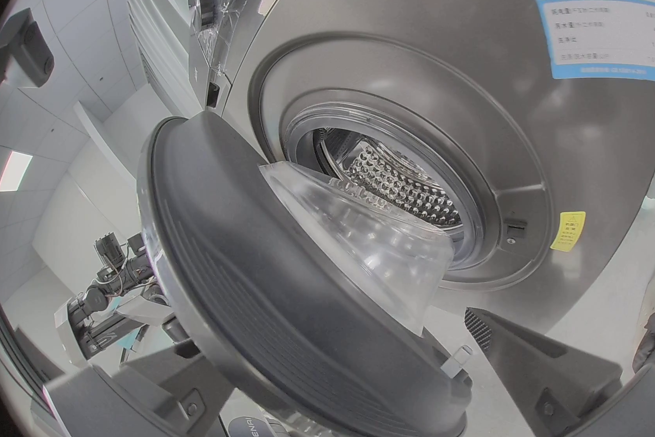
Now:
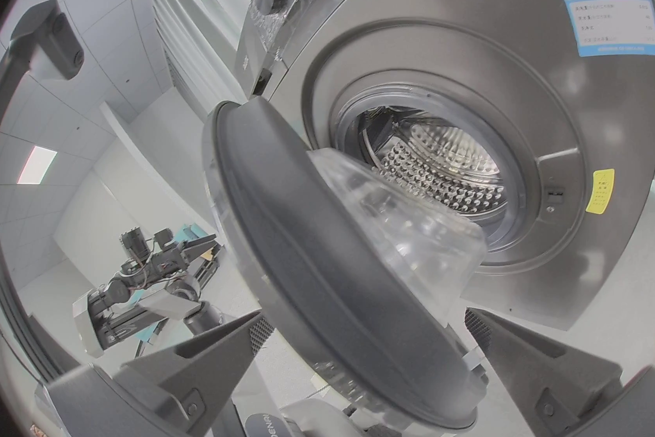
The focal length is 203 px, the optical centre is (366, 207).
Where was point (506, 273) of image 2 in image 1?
[470, 289]
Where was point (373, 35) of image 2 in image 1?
[306, 51]
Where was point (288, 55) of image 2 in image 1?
[229, 70]
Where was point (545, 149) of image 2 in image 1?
[505, 183]
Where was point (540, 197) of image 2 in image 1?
[499, 229]
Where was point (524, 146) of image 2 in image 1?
[480, 178]
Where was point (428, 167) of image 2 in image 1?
[397, 173]
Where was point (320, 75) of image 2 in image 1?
[264, 90]
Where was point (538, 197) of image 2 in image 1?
[497, 228]
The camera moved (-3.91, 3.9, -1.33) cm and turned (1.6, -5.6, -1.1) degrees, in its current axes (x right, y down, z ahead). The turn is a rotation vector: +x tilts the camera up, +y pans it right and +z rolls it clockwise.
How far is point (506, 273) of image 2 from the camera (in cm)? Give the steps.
Same point in image 1: (470, 289)
Lens distortion: too large to triangulate
Depth by eye ≈ 31.0 cm
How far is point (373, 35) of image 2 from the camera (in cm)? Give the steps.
Same point in image 1: (306, 51)
Lens distortion: too large to triangulate
Depth by eye ≈ 15.5 cm
